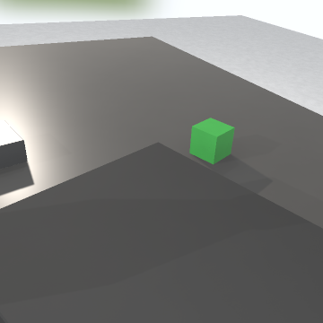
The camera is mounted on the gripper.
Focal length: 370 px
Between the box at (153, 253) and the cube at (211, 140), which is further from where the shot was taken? the cube
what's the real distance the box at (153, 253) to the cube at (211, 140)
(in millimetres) 218 millimetres
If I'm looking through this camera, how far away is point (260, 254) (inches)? 8.3 inches
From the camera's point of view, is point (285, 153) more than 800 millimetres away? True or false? false
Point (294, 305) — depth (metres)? 0.180 metres
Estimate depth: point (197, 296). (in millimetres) 184 millimetres
